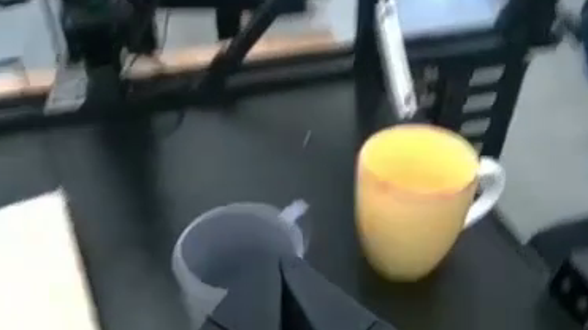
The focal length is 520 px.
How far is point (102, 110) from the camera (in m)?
0.693
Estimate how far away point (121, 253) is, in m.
0.490
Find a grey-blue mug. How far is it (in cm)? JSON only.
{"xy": [227, 259], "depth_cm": 39.4}
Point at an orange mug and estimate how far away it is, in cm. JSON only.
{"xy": [416, 200], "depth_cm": 36.2}
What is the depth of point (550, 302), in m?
0.411
